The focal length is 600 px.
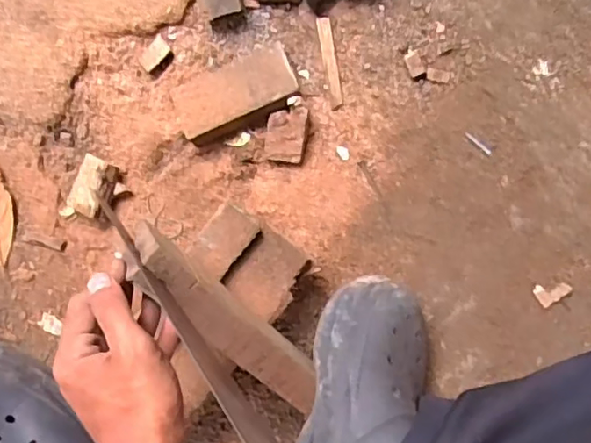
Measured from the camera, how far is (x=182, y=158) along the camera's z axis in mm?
622

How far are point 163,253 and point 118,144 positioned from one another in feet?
0.83

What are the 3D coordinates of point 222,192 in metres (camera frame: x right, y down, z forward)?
(-0.075, -0.030, 0.619)

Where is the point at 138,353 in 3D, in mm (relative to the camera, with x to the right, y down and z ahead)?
(-93, 78, 351)

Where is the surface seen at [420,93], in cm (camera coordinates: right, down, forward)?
(12.2, -12.6, 60.0)

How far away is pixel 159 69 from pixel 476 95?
0.31 meters

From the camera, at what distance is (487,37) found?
1.935ft

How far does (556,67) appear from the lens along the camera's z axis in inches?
23.20

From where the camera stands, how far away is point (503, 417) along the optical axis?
0.44 metres

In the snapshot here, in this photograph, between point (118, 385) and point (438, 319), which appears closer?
point (118, 385)

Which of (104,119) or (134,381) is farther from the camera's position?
(104,119)

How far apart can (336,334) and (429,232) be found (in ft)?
0.51

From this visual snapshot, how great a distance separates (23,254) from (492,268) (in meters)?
0.47

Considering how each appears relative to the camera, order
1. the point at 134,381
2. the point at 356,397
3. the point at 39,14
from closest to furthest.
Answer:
the point at 134,381 → the point at 356,397 → the point at 39,14

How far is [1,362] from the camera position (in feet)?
1.56

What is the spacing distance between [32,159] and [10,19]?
13.8 centimetres

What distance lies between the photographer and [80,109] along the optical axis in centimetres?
60.6

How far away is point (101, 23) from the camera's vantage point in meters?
0.59

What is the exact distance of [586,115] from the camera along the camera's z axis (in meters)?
0.59

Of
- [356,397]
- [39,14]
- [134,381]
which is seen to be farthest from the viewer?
[39,14]

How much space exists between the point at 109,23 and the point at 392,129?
0.30 m

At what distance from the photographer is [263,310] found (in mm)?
532
